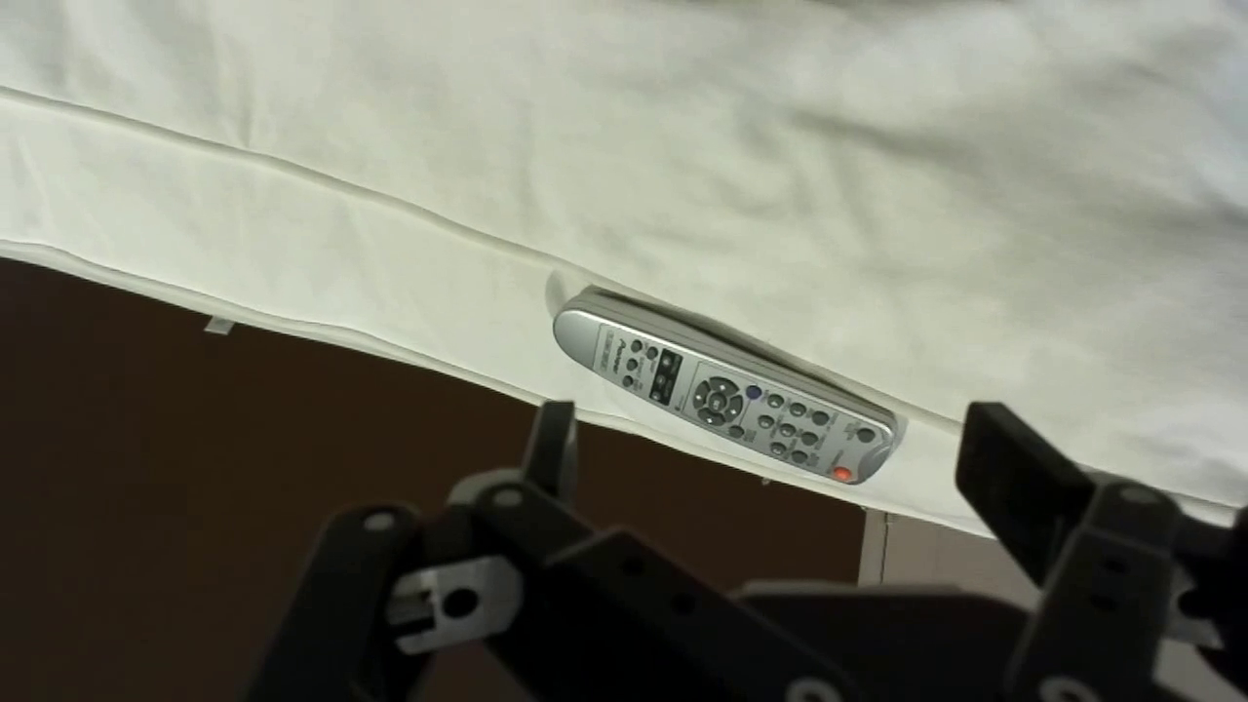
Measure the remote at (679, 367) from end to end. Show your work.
Physical size: about 16.5 cm
Opposite edges: (557, 314), (885, 458)
Size in pixels = sqrt((885 - 557)^2 + (458 - 314)^2) = 358 px
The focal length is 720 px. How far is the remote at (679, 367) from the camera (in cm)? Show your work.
Distance from the camera = focal length * physical size / size in pixels = 720 * 16.5 / 358 = 33.2 cm
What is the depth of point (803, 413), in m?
0.319
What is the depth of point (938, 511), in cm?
35.4
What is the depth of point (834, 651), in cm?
8.5
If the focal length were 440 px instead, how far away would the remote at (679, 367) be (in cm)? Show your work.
Distance from the camera = focal length * physical size / size in pixels = 440 * 16.5 / 358 = 20.3 cm
